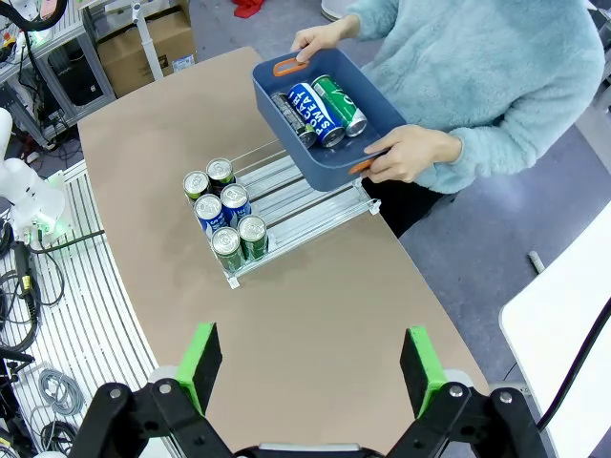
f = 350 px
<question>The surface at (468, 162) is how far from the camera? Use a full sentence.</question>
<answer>The estimated depth of the surface at (468, 162) from the camera is 0.56 m.</answer>
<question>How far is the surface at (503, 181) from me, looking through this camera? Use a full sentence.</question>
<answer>Along the camera's viewing axis, the surface at (503, 181) is 1.99 m out.</answer>
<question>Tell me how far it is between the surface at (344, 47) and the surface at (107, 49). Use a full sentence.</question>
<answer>The real-world distance between the surface at (344, 47) and the surface at (107, 49) is approximately 1.63 m.</answer>
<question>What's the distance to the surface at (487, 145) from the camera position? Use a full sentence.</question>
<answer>As far as I can tell, the surface at (487, 145) is 0.55 m from the camera.</answer>
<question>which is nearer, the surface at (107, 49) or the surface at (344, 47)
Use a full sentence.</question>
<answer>Between the surface at (107, 49) and the surface at (344, 47), the one closer to the camera is the surface at (107, 49).</answer>
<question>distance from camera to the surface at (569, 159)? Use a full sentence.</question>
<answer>The distance from the camera to the surface at (569, 159) comes out to 2.15 m.</answer>
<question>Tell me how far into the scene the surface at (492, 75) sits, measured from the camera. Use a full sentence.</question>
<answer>From the viewpoint of this photo, the surface at (492, 75) is 0.50 m away.</answer>
